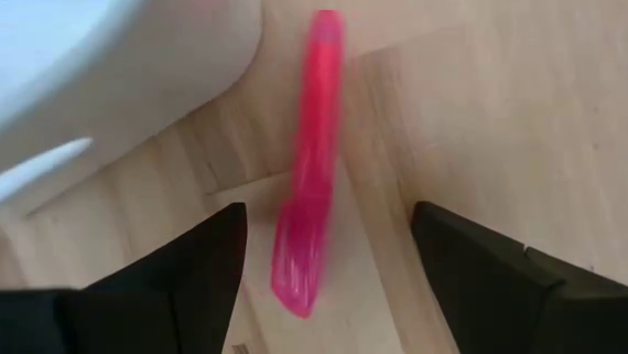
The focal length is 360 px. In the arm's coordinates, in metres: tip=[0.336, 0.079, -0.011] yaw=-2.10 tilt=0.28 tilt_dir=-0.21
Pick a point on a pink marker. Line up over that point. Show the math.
Pink marker: pixel (311, 156)
Where the gripper would land: (335, 221)
Gap right in the picture: about -0.007 m
Gap up in the picture: about 0.020 m
Picture right, in the arm's axes = (cos(yaw), sin(yaw)) = (cos(-2.10), sin(-2.10)) = (-0.505, -0.863)
Picture up, in the arm's axes = (-sin(yaw), cos(yaw)) = (0.863, -0.505)
Move = gap right * picture right + gap up * picture up = -0.007 * (-0.505, -0.863) + 0.020 * (0.863, -0.505) = (0.021, -0.004) m
Target = tip + move = (0.336, 0.079) + (0.021, -0.004) = (0.357, 0.075) m
Length of the move = sqrt(0.021^2 + (-0.004)^2) = 0.021 m
Lined up to begin with (within 0.02 m)? 0.021 >= 0.02, so no
